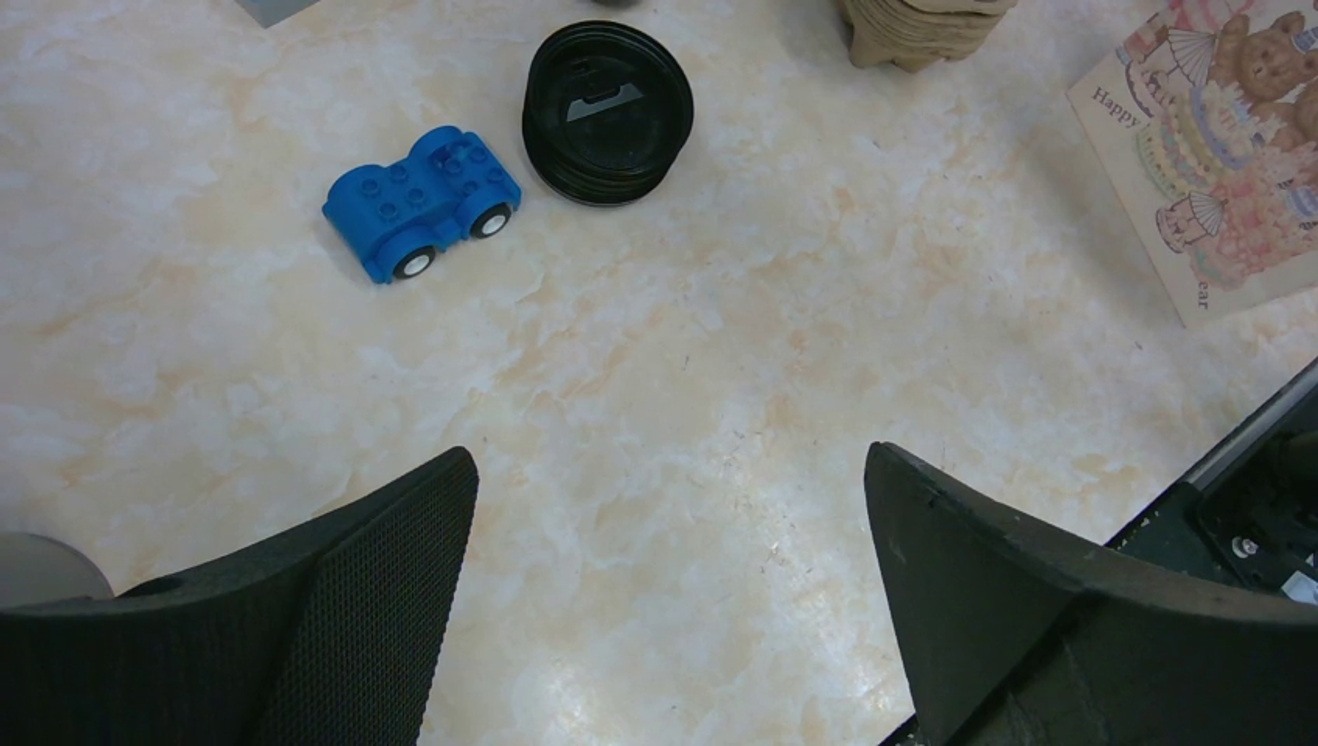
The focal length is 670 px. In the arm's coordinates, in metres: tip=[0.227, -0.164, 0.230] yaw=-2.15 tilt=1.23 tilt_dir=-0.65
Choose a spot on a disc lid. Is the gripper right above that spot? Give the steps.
Disc lid: pixel (606, 111)
Spot straight below the gripper: (581, 553)
Error right in the image ≈ -0.003 m
Error up in the image ≈ 0.236 m
Image right, in the arm's axes = (cos(yaw), sin(yaw)) = (cos(-2.15), sin(-2.15)) = (-0.547, -0.837)
Image up, in the arm's axes = (-sin(yaw), cos(yaw)) = (0.837, -0.547)
Move = error right · image right + error up · image up = -0.003 · (-0.547, -0.837) + 0.236 · (0.837, -0.547) = (0.199, -0.127) m
New position = tip + move = (0.227, -0.164) + (0.199, -0.127) = (0.426, -0.291) m
Distance to move = √(0.199² + (-0.127)²) = 0.236 m
Lined up (within 0.02 m)? 0.236 ≥ 0.02, so no
